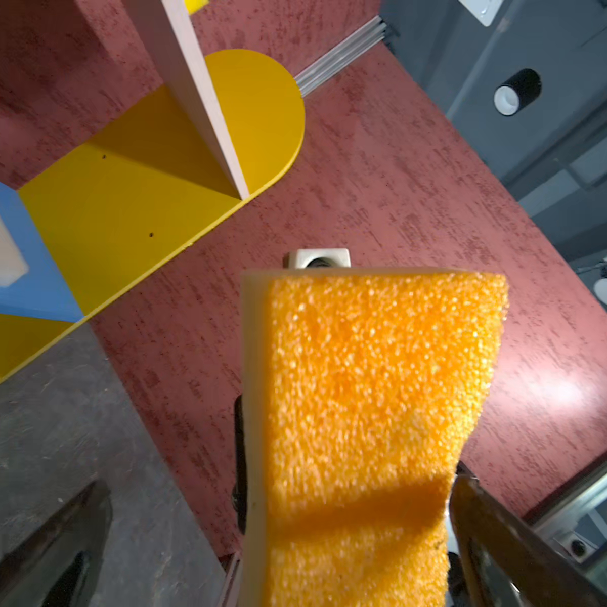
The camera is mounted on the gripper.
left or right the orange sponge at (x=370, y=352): Right.
